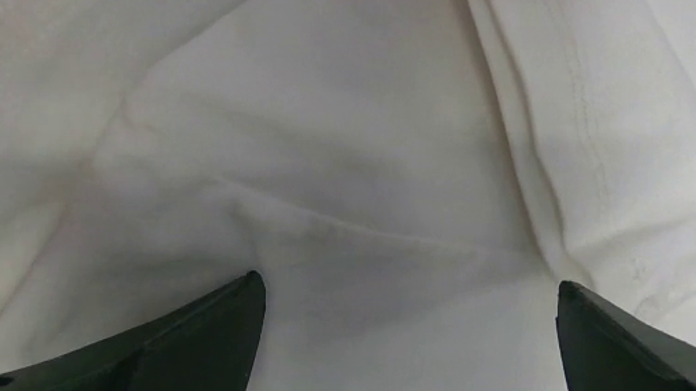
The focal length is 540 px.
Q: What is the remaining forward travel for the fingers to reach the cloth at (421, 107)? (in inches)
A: 1.8
